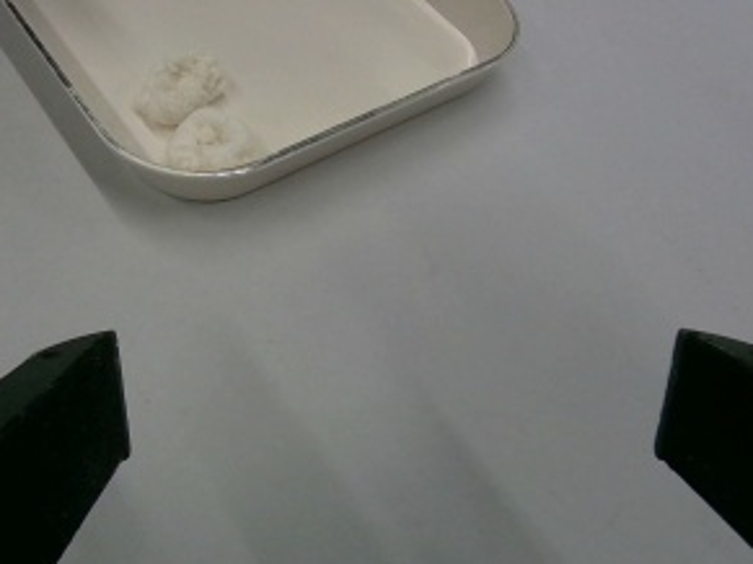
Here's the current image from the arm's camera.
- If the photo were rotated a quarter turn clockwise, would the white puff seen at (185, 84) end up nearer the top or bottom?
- top
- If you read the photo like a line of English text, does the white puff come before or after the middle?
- before
